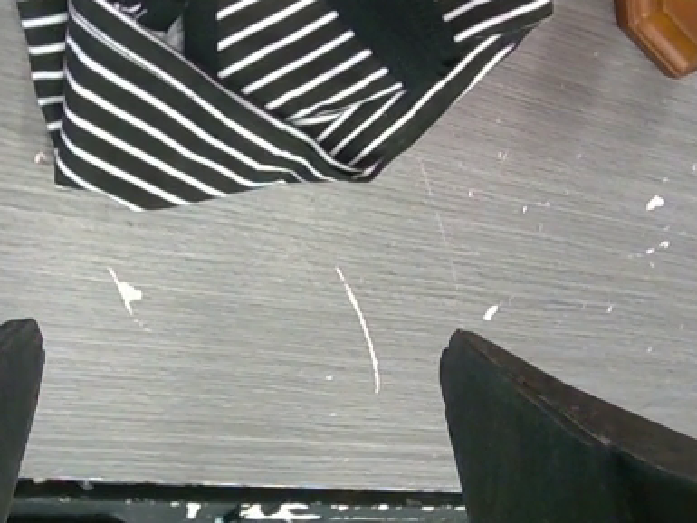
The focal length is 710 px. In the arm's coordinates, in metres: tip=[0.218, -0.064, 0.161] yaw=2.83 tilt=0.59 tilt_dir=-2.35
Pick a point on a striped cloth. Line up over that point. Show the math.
Striped cloth: at (259, 2)
Going straight down, the gripper lands at: (144, 186)
Gap right in the image ≈ 0.046 m
Gap up in the image ≈ 0.064 m
Image right, in the arm's axes = (cos(yaw), sin(yaw)) = (cos(2.83), sin(2.83)) = (-0.952, 0.307)
Image up, in the arm's axes = (-sin(yaw), cos(yaw)) = (-0.307, -0.952)
Move = gap right * image right + gap up * image up = 0.046 * (-0.952, 0.307) + 0.064 * (-0.307, -0.952) = (-0.063, -0.047) m
Target = tip + move = (0.218, -0.064) + (-0.063, -0.047) = (0.155, -0.111) m
Length of the move = sqrt((-0.063)^2 + (-0.047)^2) = 0.079 m
Lined up already (within 0.02 m)? 0.079 >= 0.02, so no
